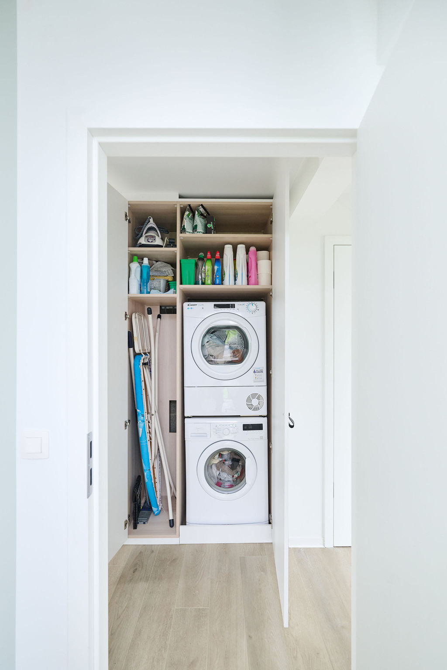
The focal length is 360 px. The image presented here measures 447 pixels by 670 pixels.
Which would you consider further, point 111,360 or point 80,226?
point 111,360

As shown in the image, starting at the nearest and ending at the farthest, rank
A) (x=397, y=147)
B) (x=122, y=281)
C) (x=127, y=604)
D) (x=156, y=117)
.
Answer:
(x=397, y=147)
(x=156, y=117)
(x=127, y=604)
(x=122, y=281)

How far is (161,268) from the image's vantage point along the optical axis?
2717mm

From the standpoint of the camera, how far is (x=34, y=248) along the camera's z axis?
102cm

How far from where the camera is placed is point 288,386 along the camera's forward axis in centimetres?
178

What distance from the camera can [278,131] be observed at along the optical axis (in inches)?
40.2

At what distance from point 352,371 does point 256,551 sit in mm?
1908

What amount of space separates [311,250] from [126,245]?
4.19 feet

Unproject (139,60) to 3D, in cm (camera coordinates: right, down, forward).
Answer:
(-23, -76, 100)

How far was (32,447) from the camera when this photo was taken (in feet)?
3.34

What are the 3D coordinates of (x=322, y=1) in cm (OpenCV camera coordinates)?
(27, -93, 100)

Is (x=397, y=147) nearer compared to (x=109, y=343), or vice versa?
(x=397, y=147)

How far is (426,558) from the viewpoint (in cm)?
67

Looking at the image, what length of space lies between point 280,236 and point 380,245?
3.68 feet

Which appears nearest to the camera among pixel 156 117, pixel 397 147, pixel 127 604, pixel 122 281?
pixel 397 147

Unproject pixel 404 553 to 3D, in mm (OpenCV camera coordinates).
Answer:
(376, 457, 754)

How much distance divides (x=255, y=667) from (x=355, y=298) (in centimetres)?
166

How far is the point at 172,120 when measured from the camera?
1.00m

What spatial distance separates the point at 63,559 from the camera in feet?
3.32

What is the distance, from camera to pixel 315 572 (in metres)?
2.24

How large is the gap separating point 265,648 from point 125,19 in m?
2.47

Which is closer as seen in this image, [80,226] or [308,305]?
[80,226]

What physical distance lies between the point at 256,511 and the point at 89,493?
181 cm
